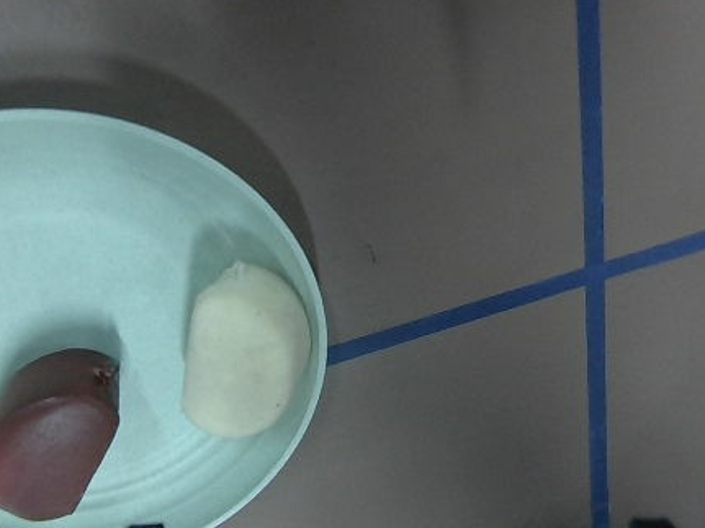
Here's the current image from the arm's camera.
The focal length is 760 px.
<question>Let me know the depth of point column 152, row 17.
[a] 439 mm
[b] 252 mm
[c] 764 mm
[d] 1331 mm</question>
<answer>b</answer>
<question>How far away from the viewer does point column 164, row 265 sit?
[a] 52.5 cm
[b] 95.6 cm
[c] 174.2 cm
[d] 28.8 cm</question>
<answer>d</answer>
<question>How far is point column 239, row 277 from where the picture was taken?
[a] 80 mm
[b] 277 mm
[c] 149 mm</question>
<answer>b</answer>
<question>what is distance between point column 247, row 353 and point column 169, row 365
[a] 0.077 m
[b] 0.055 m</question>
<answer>b</answer>
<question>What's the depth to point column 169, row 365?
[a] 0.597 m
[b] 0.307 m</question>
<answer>b</answer>
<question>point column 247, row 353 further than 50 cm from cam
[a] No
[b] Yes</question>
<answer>a</answer>
